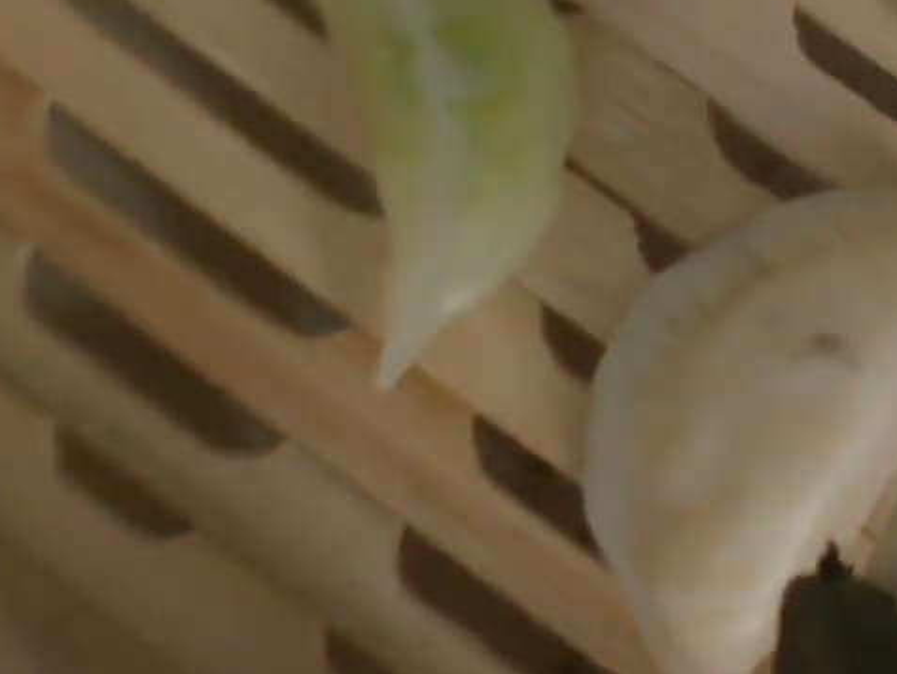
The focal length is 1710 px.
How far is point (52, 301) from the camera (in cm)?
19.5
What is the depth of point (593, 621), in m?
0.188
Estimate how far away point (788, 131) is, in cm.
18.4
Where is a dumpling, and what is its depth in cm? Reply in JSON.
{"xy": [791, 345], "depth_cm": 16.6}
